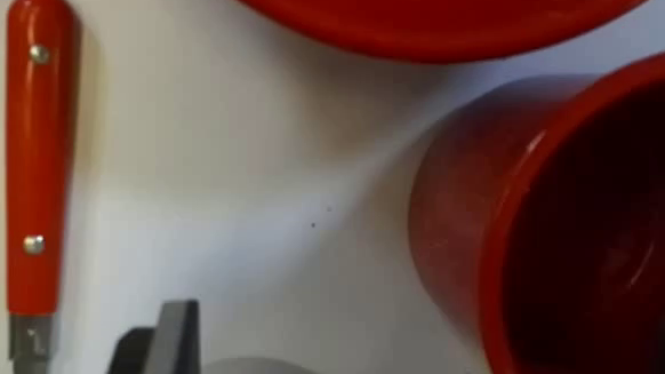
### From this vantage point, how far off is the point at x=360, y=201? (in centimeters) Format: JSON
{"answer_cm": 25.1}

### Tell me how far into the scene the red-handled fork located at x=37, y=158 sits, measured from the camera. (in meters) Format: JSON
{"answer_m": 0.224}

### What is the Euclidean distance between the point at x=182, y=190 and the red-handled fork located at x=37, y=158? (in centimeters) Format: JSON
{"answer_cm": 4.2}

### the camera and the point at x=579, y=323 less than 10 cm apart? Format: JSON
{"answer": false}

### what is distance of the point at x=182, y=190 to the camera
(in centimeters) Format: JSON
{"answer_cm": 24.3}

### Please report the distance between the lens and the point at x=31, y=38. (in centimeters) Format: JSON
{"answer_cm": 21.8}

